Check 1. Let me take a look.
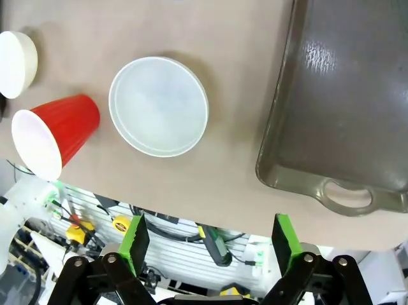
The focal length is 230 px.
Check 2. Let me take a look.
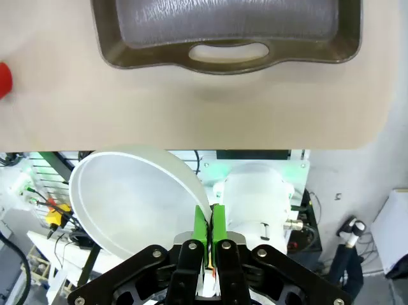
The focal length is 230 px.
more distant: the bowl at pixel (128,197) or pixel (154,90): pixel (154,90)
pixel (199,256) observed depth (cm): 9.4
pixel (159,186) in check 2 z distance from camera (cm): 17.0
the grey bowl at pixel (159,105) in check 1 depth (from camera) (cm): 26.6
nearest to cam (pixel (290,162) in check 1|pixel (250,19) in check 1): pixel (250,19) in check 1
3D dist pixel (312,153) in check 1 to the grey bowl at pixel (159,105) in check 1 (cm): 19.8
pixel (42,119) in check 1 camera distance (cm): 20.5
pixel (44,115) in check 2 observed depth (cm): 32.1
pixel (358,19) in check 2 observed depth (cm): 16.6
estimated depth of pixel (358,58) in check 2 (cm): 21.3
